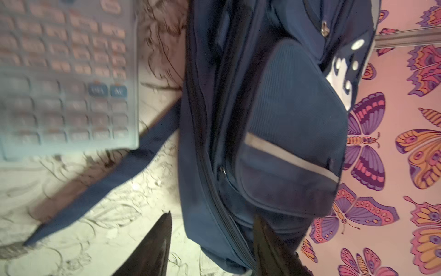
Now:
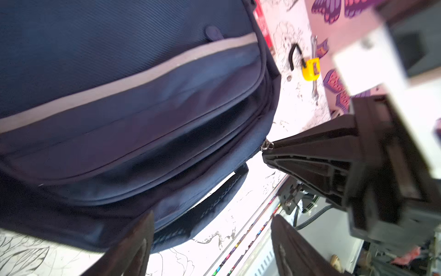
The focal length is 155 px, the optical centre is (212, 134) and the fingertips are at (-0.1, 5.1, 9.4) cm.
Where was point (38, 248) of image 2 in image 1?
[136, 210]
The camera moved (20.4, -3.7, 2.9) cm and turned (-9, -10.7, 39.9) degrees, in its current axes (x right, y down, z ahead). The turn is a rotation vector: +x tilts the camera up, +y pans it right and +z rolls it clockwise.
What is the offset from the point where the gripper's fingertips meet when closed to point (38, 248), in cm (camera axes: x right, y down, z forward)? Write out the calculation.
Same point in image 1: (136, 210)
Lens distortion: small
Without the rotation = (136, 210) rotated by (9, 10.7, -39.9) degrees = (221, 199)
Parallax in x = 221 - 38 = 183 px
Pixels from centre = 221 - 212 = 9 px
Depth = (focal length * move right - pixels from centre * move ahead) / parallax = (155 * 20.4 - 9 * 2.9) / 183 = (3162 - 26.1) / 183 = 3135.9 / 183 = 17.1 cm
Right of the camera ≈ -19.2 cm
Down from the camera ≈ 11.8 cm
Offset = (right, down, depth) - fingertips = (-19.2, 11.8, 17.1) - (-0.1, 5.1, 9.4) = (-19.1, 6.7, 7.7) cm
Between the fingers? no
